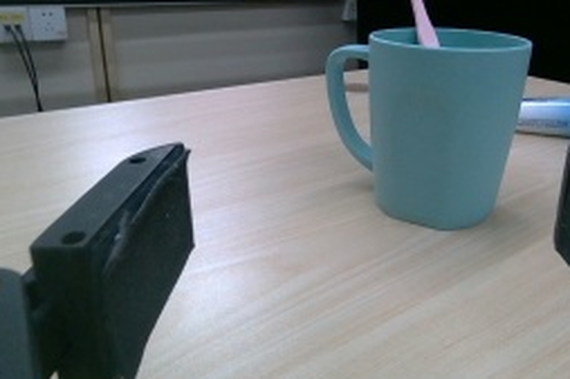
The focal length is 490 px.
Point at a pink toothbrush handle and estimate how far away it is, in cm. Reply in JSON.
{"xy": [423, 21], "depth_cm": 29.7}
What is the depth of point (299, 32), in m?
1.758
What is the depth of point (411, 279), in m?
0.226
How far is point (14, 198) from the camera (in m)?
0.294
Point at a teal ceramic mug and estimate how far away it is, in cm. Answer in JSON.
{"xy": [445, 90], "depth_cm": 23.7}
